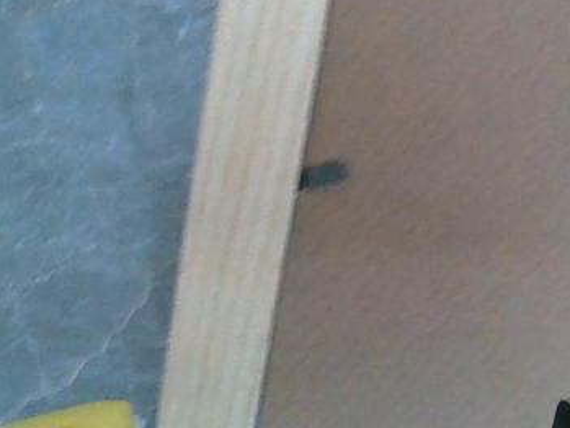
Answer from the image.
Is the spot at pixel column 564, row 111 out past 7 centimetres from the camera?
Yes.
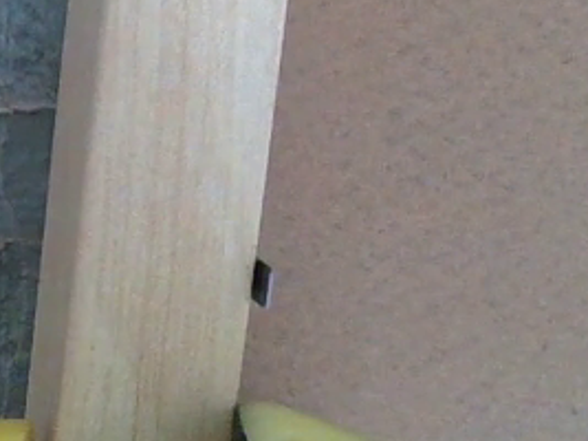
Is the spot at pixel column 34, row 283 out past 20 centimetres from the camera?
No.
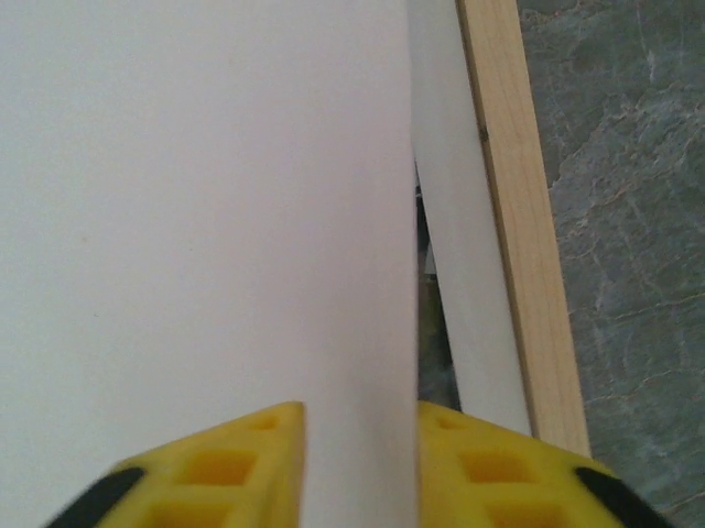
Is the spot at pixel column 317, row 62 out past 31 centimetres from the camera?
No.
